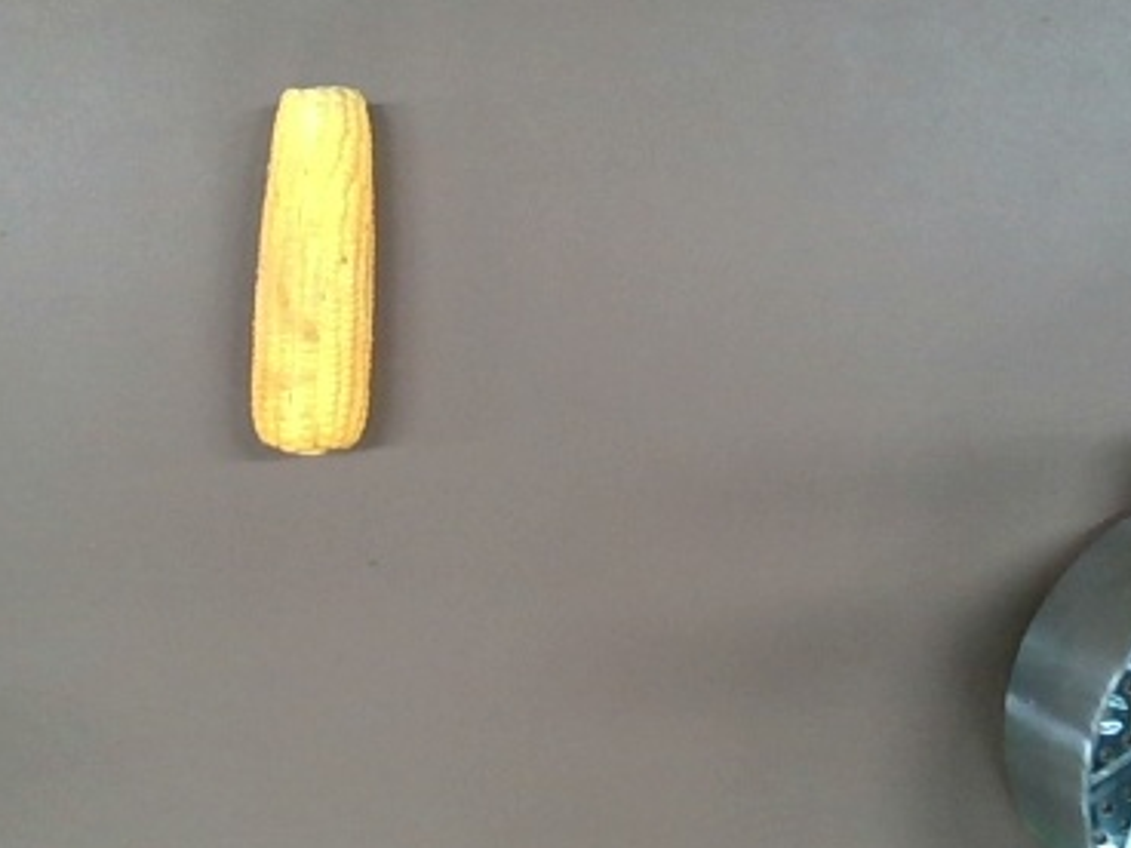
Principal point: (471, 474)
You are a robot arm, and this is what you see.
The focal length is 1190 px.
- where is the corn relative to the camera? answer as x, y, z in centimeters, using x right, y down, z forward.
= (-6.4, -10.4, 49.5)
